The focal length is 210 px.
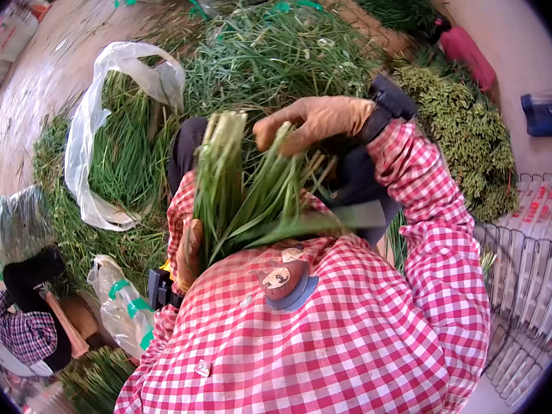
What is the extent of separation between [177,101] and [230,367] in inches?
26.97

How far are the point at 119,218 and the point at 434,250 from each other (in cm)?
88.0

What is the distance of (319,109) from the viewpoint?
238mm

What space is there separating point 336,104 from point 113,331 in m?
1.090

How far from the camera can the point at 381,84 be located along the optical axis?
0.215 m

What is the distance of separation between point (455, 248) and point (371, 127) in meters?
0.176

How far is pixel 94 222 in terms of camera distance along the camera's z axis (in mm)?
507

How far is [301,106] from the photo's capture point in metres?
0.252

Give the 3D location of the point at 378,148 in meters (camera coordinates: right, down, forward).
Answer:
(0.132, -0.074, 0.245)

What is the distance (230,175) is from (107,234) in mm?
797

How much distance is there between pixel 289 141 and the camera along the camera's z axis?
247mm

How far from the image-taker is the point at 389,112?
8.62 inches

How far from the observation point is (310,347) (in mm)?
130

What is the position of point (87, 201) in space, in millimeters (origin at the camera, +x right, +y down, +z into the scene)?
(-577, -11, 464)

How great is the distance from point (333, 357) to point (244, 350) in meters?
0.069

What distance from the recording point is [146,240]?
28.86 inches

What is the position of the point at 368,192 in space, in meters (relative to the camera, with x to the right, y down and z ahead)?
(0.201, -0.030, 0.431)

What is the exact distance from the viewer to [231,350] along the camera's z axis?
137 millimetres

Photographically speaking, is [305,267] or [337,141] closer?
[305,267]
